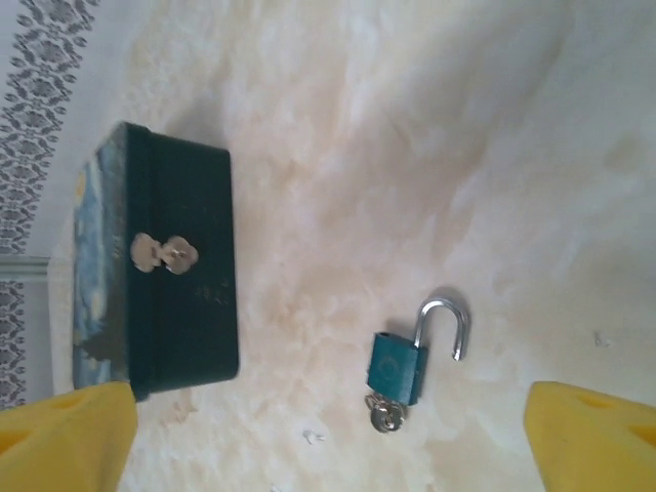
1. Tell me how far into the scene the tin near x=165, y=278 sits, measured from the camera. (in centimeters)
24.9 cm.
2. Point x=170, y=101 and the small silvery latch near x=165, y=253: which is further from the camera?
That's point x=170, y=101.
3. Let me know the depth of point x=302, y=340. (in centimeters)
It's roughly 23.0 cm from the lens.
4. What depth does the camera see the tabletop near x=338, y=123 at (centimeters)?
Roughly 21.8 cm.
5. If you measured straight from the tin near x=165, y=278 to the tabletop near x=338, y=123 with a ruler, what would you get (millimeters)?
Somewhere around 140 mm.
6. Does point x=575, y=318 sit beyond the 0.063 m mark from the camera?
Yes
